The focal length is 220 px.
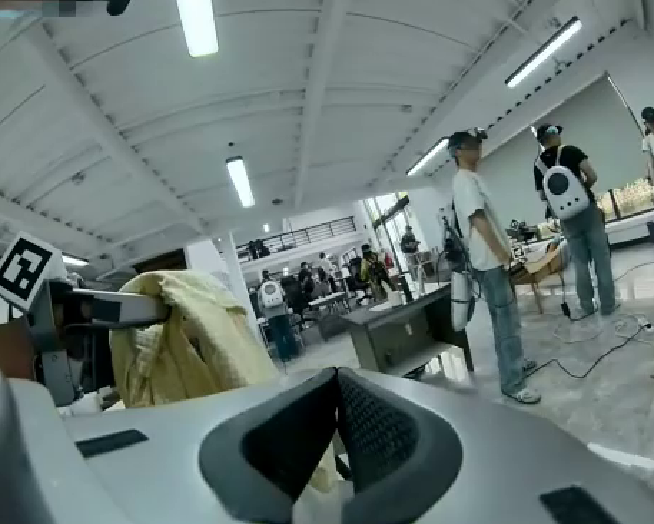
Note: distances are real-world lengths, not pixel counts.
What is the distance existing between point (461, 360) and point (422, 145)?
10.362 ft

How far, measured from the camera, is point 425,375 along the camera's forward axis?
1.60m

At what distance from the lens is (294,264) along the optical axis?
14.966 feet

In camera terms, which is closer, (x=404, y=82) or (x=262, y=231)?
(x=404, y=82)

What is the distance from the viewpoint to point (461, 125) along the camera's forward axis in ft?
9.56

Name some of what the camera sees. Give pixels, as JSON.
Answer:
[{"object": "garment", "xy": [191, 337]}]

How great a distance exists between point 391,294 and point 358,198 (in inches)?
128.40

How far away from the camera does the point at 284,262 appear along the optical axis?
449.7 centimetres

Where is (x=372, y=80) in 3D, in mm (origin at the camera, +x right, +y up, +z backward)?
(446, 1886, -1835)

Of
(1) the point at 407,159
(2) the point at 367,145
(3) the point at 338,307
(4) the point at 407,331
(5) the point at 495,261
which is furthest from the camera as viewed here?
(3) the point at 338,307

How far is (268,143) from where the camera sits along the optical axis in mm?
2423

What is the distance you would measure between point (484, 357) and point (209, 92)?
10.625 feet

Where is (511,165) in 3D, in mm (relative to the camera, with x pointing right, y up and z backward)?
(3440, 1855, -3071)

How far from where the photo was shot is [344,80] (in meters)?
1.78

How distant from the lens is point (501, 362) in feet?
3.32

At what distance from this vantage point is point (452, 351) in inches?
70.09

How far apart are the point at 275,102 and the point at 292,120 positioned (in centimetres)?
35.6

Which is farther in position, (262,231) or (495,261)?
(262,231)
